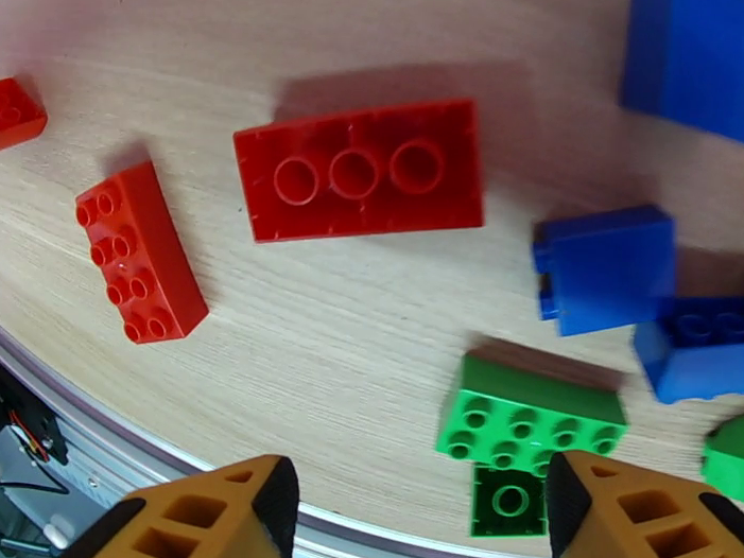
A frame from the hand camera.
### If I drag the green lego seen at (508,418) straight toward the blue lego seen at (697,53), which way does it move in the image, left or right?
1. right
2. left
1.

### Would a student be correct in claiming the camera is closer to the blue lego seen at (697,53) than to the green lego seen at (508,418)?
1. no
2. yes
2.

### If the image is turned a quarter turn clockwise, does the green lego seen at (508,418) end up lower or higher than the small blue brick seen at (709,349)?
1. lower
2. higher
2.

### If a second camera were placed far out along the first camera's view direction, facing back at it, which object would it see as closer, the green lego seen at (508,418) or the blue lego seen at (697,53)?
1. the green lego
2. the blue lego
1.

